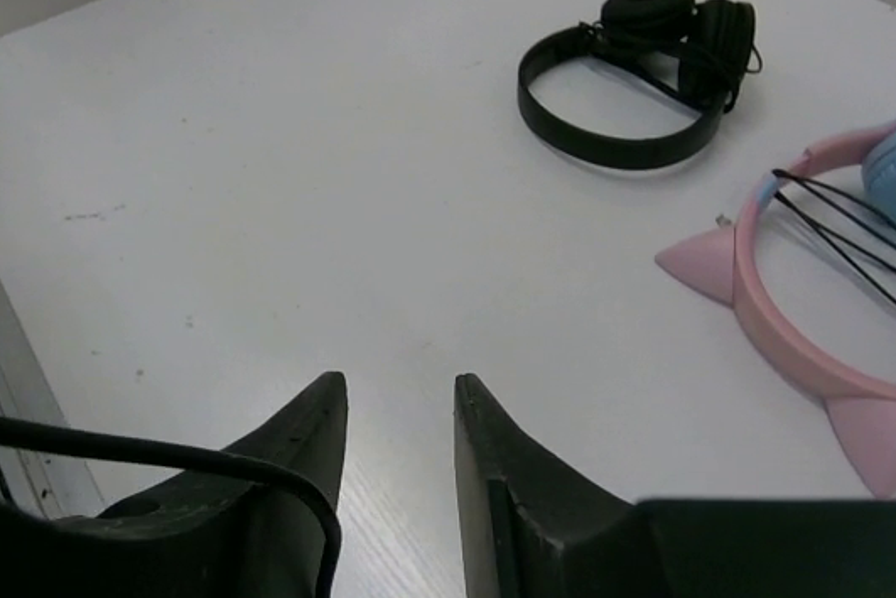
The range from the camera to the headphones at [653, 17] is 474mm.
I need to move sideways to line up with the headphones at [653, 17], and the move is 169mm to the right.
